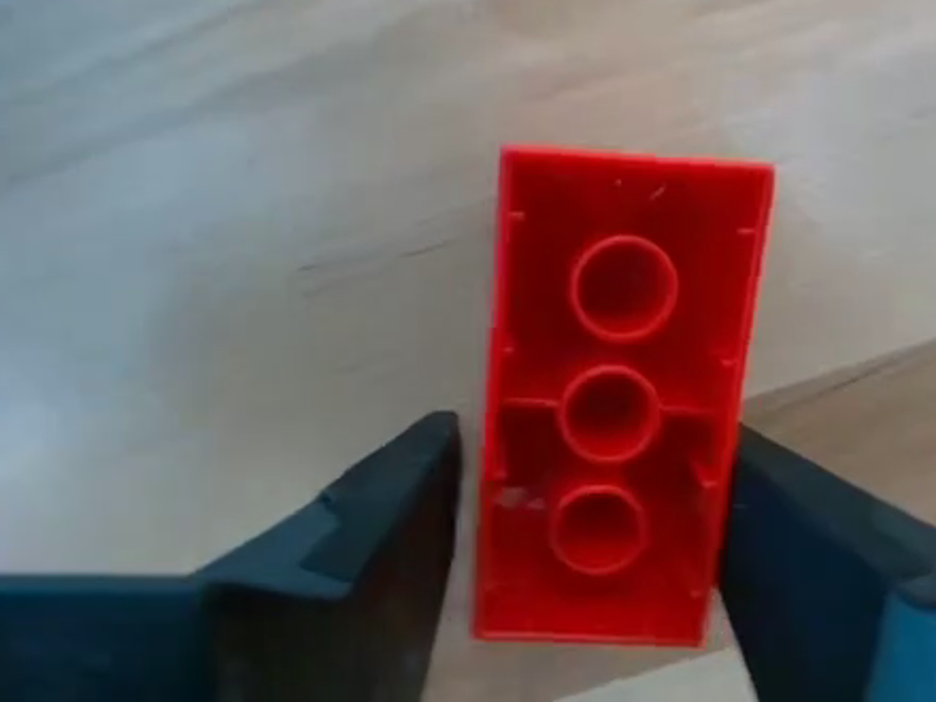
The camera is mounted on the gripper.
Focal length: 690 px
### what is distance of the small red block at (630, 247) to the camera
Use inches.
3.3 in.

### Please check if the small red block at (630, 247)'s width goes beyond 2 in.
No.

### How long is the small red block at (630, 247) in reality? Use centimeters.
6.4 cm.

